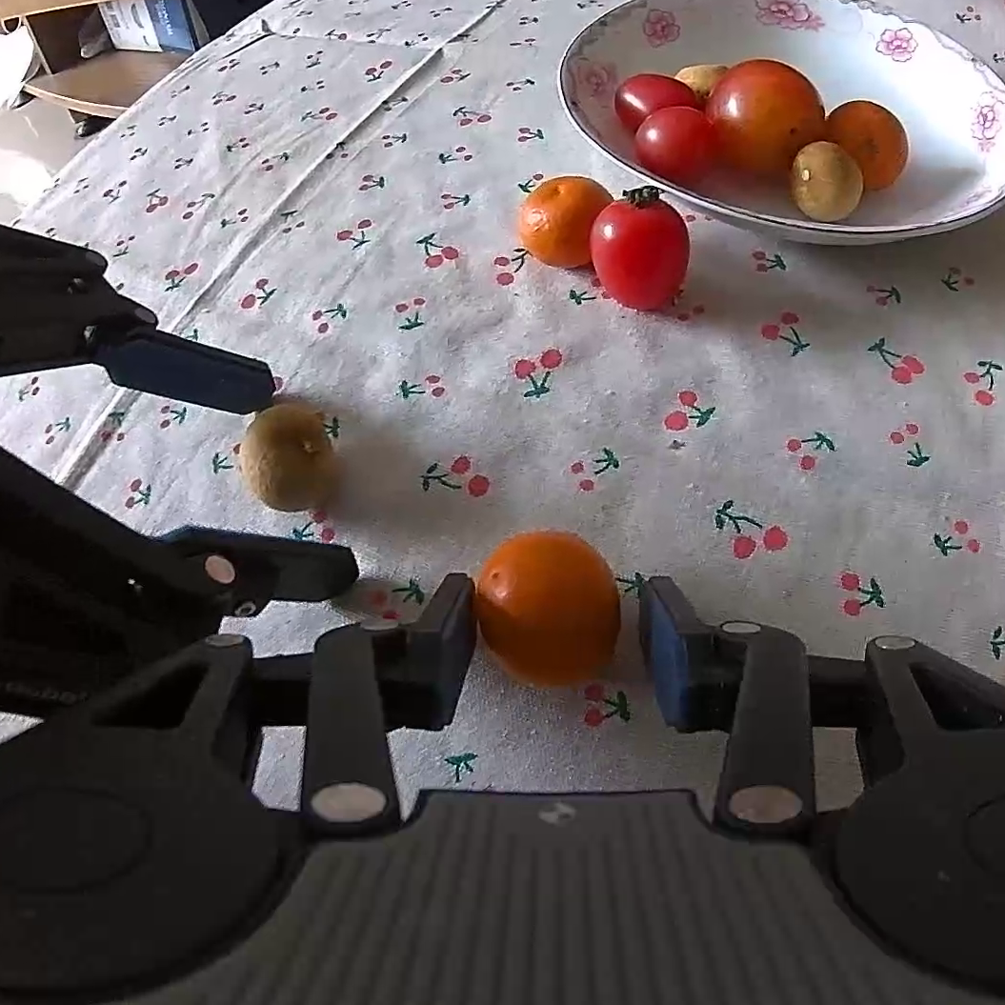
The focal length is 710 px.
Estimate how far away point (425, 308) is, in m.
0.227
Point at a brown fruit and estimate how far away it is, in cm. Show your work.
Pixel: (290, 470)
Edge pixels: (286, 400), (291, 512)
Size in pixels = √((291 − 286)² + (512 − 400)²) = 112 px
Real size ≈ 3.0 cm
Depth = focal length × real size / size in pixels = 710 × 3.0 / 112 = 19.0 cm
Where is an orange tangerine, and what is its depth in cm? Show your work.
Pixel: (548, 606)
Edge pixels: (547, 531), (547, 688)
Size in pixels = 688 − 531 = 157 px
Real size ≈ 3.1 cm
Depth = focal length × real size / size in pixels = 710 × 3.1 / 157 = 14.0 cm
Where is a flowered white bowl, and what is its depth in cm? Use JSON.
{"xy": [997, 95], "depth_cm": 22.0}
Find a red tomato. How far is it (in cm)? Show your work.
Pixel: (640, 250)
Edge pixels: (638, 189), (638, 310)
Size in pixels = 310 − 189 = 121 px
Real size ≈ 3.6 cm
Depth = focal length × real size / size in pixels = 710 × 3.6 / 121 = 21.1 cm
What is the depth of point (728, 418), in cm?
19.4
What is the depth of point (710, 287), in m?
0.221
